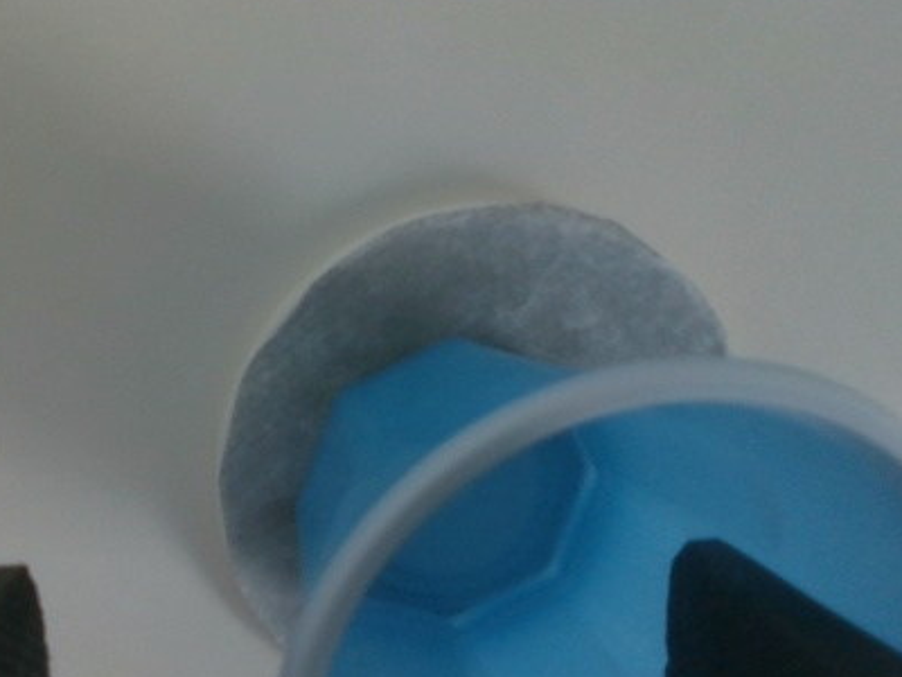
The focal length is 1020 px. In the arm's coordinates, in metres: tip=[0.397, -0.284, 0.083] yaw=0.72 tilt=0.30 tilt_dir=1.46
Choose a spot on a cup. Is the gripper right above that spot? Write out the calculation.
Cup: at (467, 486)
Spot straight below the gripper: (292, 522)
Offset right in the picture: about 0.029 m
Offset up in the picture: about 0.004 m
Picture right, in the arm's axes = (cos(yaw), sin(yaw)) = (cos(0.72), sin(0.72)) = (0.752, 0.659)
Picture up, in the arm's axes = (-sin(yaw), cos(yaw)) = (-0.659, 0.752)
Move = offset right * picture right + offset up * picture up = 0.029 * (0.752, 0.659) + 0.004 * (-0.659, 0.752) = (0.019, 0.022) m
Goal = tip + move = (0.397, -0.284) + (0.019, 0.022) = (0.416, -0.262) m
Length of the move = sqrt(0.019^2 + 0.022^2) = 0.029 m
Lined up (within 0.02 m)? 0.029 >= 0.02, so no
